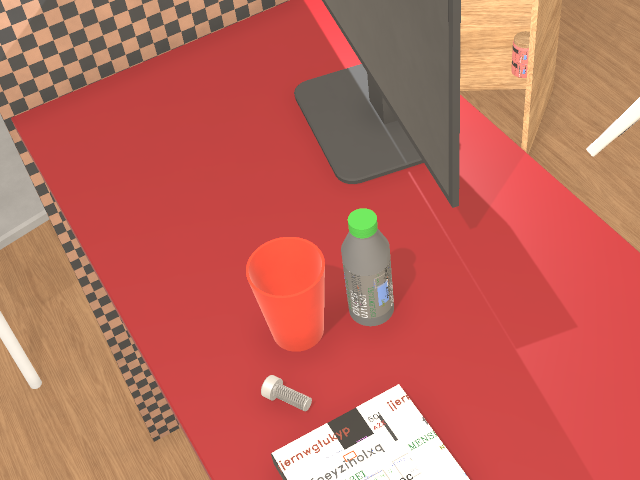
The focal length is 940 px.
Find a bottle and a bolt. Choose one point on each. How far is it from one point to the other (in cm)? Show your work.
Bottle: at (367, 270), depth ~ 98.8 cm
Bolt: at (284, 393), depth ~ 99.3 cm
Difference in the image plane ~ 15.6 cm
Depth difference = 99.3 - 98.8 = 0.5 cm
Straight-line distance = sqrt(difference in the image plane**2 + depth difference**2) = sqrt(15.6**2 + 0.5**2) = 15.6 cm
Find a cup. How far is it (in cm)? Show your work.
Pixel: (290, 276)
Edges: (285, 237), (285, 349)
Size in pixels = 349 - 237 = 112 px
Real size ~ 12.7 cm
Depth = focal length * real size / size in pixels = 940 * 12.7 / 112 = 106.6 cm
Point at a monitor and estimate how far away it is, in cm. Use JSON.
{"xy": [399, 75], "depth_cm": 108.8}
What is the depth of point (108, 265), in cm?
116.4
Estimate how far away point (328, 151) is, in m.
1.24
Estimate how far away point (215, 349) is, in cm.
106.2
